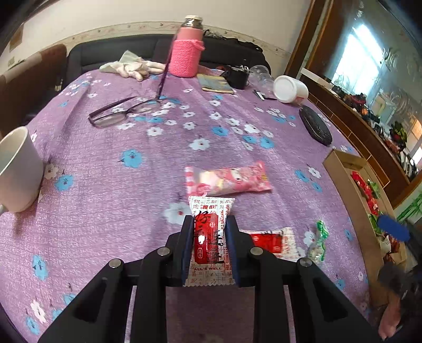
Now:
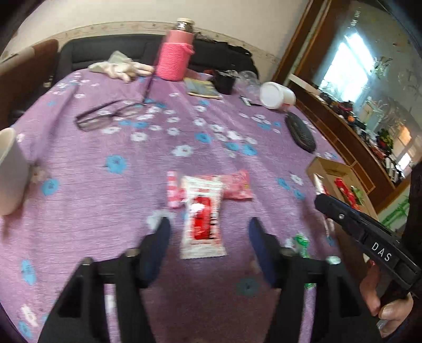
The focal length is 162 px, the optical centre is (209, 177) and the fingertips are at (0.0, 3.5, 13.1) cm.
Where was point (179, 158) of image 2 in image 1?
[196, 152]
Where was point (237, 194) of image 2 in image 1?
[256, 186]
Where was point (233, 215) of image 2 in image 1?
[252, 208]
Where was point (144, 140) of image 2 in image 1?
[159, 135]
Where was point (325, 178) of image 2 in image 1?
[342, 171]
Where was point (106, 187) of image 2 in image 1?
[121, 182]
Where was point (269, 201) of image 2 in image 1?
[288, 193]
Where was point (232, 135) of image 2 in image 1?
[248, 128]
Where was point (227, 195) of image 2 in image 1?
[246, 188]
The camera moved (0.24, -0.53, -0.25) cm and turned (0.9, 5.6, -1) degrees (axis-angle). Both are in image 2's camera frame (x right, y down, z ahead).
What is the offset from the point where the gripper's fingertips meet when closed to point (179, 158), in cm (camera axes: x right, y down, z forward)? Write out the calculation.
In image 1: (196, 152)
Lens distortion: small
Corrected for the turn = (196, 152) rotated by (-0.9, -5.6, 1) degrees = (180, 154)
Disparity in y = 154 - 158 = -4 px, too small to triangulate
Depth: about 19.5 cm
Right of the camera: about -3.8 cm
Down from the camera: about -2.3 cm
From the fingertips = (right, down, depth) - fingertips = (-3.8, -2.3, 19.5) - (0.0, 3.5, 13.1) = (-3.8, -5.8, 6.4) cm
Would closing now pinch that exact spot? no
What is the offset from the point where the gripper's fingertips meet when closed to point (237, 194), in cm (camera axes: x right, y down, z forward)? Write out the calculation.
In image 1: (256, 186)
Lens distortion: small
Corrected for the turn = (256, 186) rotated by (-0.9, -5.6, 1) degrees = (239, 189)
Disparity in y = 189 - 194 = -5 px, too small to triangulate
Depth: about 17.3 cm
Right of the camera = (x - centre x) * depth / focal length = (237 - 209) * 17.3 / 162 = 3.0 cm
Down from the camera = (y - centre y) * depth / focal length = (194 - 177) * 17.3 / 162 = 1.8 cm
From the fingertips = (right, down, depth) - fingertips = (3.0, 1.8, 17.3) - (0.0, 3.5, 13.1) = (3.0, -1.7, 4.2) cm
Would closing now pinch that exact spot? no
